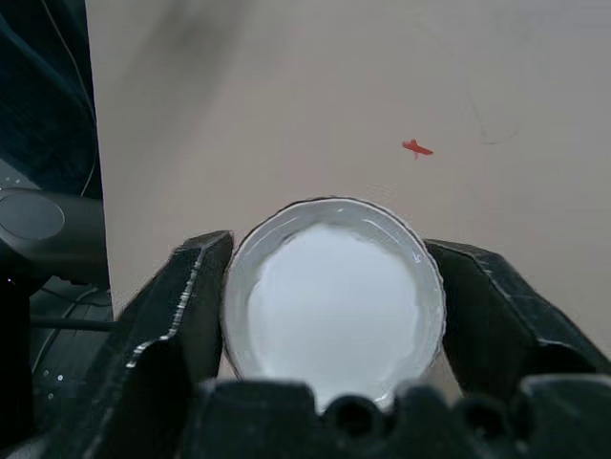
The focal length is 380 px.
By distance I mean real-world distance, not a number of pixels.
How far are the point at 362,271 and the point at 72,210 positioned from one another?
37.9cm

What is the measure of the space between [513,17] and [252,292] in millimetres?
286

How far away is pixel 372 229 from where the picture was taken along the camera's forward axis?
0.302 ft

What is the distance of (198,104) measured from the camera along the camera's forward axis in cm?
25.7

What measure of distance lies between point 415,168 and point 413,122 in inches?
1.37

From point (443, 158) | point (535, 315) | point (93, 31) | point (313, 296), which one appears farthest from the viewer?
point (93, 31)

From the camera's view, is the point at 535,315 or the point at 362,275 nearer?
the point at 535,315

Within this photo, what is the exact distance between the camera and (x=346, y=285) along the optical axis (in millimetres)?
89

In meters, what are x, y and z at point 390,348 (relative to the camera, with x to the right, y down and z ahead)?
(0.020, 0.027, 0.084)

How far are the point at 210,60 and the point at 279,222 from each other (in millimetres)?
229

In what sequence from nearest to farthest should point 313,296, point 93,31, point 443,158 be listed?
point 313,296 < point 443,158 < point 93,31

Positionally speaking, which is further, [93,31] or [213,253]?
[93,31]

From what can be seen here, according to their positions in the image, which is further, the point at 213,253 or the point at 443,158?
the point at 443,158

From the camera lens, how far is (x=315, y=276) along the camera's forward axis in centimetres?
9.0

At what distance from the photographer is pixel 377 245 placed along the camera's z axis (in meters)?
0.091

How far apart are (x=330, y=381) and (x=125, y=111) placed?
0.248 meters

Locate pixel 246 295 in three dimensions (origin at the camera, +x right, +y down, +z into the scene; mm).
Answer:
(-13, 16, 89)

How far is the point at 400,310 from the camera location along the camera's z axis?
86mm

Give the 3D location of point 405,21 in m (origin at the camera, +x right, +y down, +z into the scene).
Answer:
(0.076, -0.151, 0.271)

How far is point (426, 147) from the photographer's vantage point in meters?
0.216

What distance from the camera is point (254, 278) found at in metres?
0.090

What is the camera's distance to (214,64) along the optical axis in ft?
0.898
